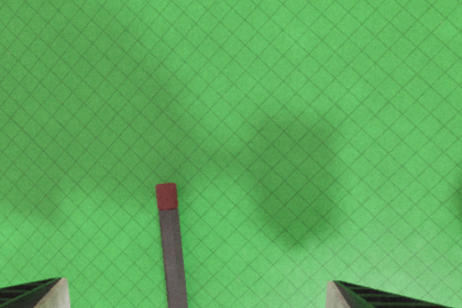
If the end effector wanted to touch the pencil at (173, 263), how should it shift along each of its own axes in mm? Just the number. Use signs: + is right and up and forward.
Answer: -13, 2, 26
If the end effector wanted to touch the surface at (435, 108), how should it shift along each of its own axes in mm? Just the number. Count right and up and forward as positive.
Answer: 105, 73, 35
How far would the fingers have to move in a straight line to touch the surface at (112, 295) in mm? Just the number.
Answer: 62
